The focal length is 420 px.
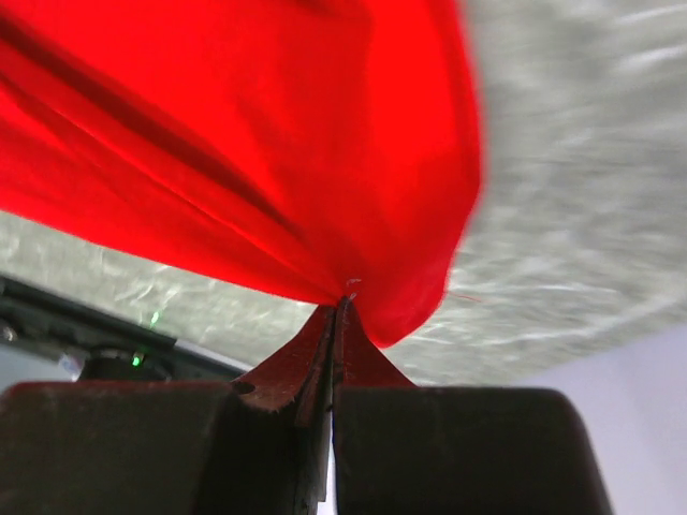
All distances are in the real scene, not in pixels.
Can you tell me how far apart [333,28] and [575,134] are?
102 mm

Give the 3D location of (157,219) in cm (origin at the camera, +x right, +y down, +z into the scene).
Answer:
(-9.8, -1.8, 21.2)

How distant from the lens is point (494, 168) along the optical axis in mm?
180

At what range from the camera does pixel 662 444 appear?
0.895 ft

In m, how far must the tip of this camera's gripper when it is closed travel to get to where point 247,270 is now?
0.092

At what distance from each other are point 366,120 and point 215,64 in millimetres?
59

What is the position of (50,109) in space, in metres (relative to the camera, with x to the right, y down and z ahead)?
(-0.126, -0.061, 0.175)

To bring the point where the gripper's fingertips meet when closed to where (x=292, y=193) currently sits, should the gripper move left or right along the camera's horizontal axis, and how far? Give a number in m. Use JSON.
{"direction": "left", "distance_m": 0.021}

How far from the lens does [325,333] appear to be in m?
0.109

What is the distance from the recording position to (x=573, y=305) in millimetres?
252

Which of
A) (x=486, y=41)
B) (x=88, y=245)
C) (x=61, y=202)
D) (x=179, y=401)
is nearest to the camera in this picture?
(x=179, y=401)

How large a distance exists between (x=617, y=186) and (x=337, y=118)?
0.409 ft

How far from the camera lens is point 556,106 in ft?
0.512

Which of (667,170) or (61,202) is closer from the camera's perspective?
(667,170)

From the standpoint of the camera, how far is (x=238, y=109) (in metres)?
0.165

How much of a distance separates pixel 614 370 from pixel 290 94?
295 millimetres

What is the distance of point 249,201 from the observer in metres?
0.196

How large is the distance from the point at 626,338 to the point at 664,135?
0.164 metres

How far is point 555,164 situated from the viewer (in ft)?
0.578

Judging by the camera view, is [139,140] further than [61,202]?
No

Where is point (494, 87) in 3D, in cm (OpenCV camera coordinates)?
(5.2, -6.1, 15.3)

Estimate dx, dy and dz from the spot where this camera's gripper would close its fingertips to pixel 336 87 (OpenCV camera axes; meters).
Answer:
(0.000, -0.079, 0.002)

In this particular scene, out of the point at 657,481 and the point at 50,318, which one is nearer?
the point at 657,481

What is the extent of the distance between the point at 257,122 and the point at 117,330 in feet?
0.775

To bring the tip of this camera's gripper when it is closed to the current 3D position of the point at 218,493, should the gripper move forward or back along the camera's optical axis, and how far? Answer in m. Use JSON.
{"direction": "back", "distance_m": 0.116}

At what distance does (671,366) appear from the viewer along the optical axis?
0.281 meters

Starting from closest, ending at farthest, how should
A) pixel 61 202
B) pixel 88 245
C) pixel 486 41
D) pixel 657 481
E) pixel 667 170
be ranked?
pixel 486 41, pixel 667 170, pixel 61 202, pixel 88 245, pixel 657 481
